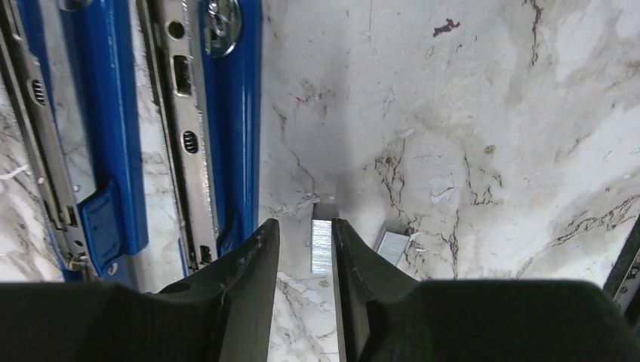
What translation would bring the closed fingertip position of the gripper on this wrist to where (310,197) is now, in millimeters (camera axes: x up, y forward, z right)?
(12, 8, 1)

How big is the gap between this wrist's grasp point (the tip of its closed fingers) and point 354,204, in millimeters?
25

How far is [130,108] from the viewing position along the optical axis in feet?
0.454

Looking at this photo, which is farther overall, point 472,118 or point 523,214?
point 523,214

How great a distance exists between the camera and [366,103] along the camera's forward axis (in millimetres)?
132

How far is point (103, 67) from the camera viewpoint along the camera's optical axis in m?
0.125

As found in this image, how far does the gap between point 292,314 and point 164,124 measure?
0.138m

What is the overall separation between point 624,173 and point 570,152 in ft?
0.086

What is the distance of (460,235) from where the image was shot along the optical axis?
160 mm

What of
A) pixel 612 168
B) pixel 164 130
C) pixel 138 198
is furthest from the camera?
pixel 138 198

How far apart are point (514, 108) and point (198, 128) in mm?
120

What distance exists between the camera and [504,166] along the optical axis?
0.459ft

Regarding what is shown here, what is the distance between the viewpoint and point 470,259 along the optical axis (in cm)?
16.7

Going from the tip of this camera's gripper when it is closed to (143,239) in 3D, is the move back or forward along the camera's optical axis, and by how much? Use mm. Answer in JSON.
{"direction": "forward", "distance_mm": 27}

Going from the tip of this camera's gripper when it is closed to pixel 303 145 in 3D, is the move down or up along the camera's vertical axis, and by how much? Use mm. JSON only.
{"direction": "up", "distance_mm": 36}

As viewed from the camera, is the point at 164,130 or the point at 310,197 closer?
the point at 164,130

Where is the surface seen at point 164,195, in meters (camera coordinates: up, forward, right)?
(-0.006, 0.164, -0.080)

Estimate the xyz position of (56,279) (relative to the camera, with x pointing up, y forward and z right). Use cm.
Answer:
(-6.0, 20.5, -16.9)

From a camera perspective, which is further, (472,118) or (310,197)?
(310,197)

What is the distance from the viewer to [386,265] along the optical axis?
92 mm

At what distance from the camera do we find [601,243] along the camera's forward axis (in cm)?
15.5

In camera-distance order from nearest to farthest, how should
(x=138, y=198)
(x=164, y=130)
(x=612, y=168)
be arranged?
(x=164, y=130)
(x=612, y=168)
(x=138, y=198)

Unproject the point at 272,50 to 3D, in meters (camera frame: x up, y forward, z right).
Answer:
(0.051, 0.125, -0.020)

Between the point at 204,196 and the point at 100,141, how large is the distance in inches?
2.12

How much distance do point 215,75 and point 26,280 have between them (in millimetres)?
212

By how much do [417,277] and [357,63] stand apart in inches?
4.57

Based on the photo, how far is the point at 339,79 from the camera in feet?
0.420
